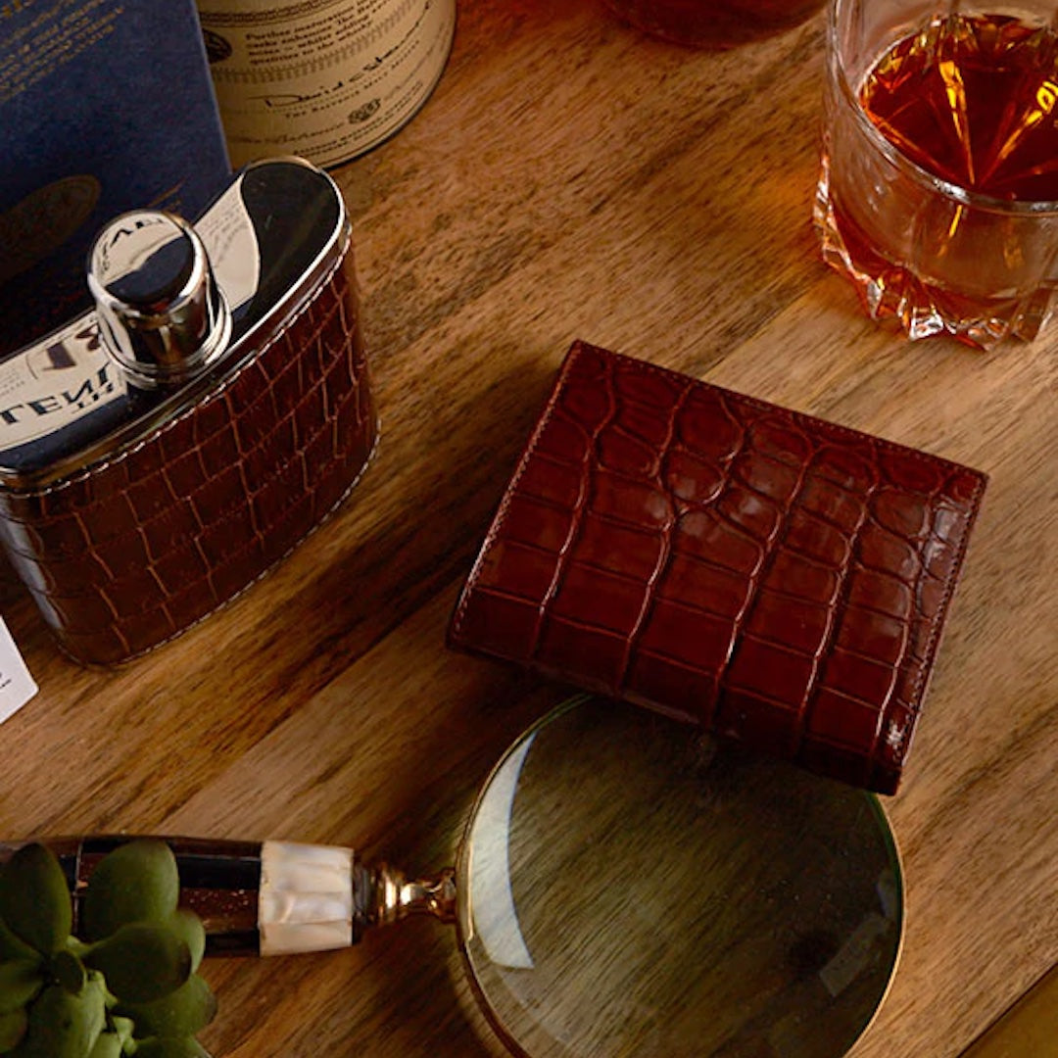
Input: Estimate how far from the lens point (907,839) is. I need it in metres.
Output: 0.660 m
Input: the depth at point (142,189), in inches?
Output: 26.5 in
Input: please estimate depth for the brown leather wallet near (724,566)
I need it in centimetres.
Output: 65.1 cm
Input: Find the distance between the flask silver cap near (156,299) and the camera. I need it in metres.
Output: 0.585 m
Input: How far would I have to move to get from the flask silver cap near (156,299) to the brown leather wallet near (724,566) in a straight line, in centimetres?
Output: 15.0 cm
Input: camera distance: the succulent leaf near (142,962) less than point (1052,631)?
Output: Yes
